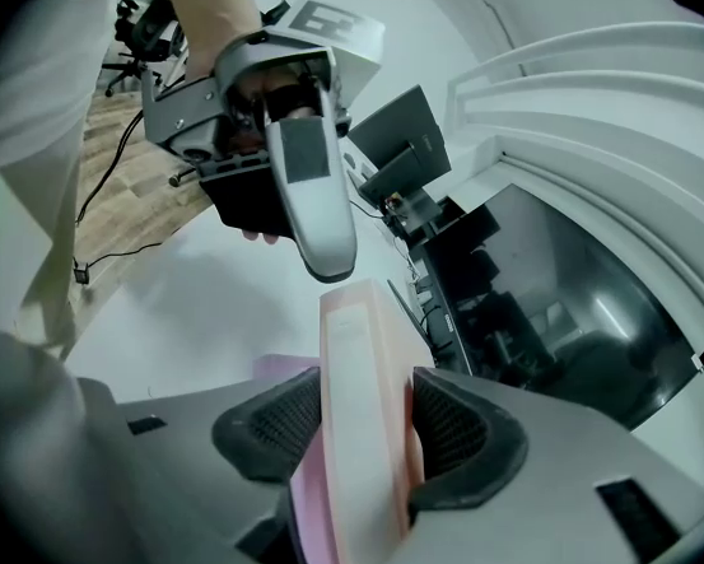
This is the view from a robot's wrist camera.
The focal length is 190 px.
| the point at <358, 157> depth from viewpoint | 123.2 centimeters. |
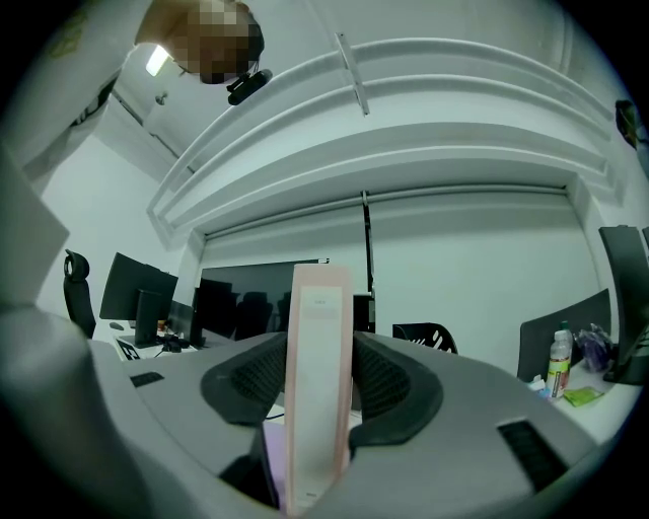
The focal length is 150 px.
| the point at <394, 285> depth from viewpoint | 68.5 centimeters. |
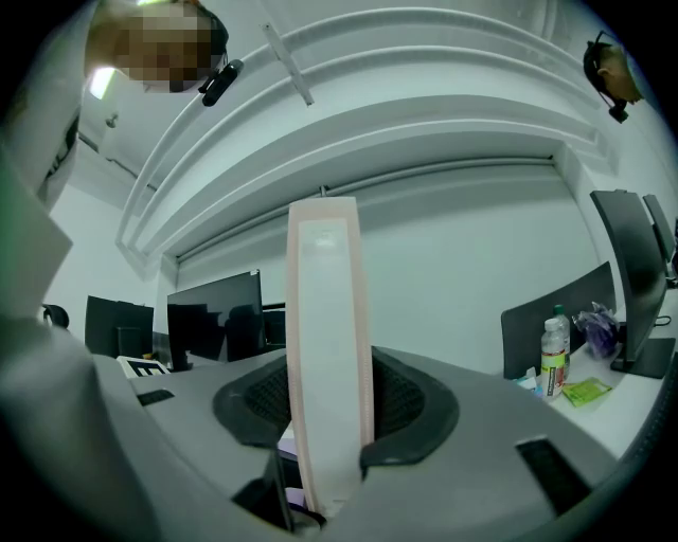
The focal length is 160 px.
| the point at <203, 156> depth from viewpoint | 68.1 centimeters. |
